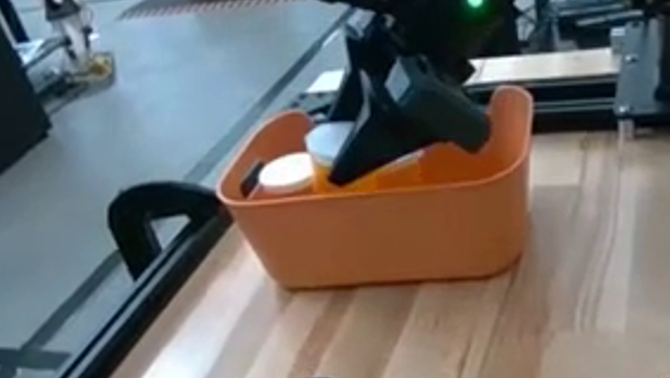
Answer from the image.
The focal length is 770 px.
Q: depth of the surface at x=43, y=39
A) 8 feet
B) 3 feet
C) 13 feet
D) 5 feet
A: C
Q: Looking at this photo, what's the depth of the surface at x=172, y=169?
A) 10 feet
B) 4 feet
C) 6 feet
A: A
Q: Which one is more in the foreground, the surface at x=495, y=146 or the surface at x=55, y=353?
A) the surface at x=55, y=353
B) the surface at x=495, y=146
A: B
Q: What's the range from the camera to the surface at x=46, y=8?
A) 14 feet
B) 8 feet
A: A
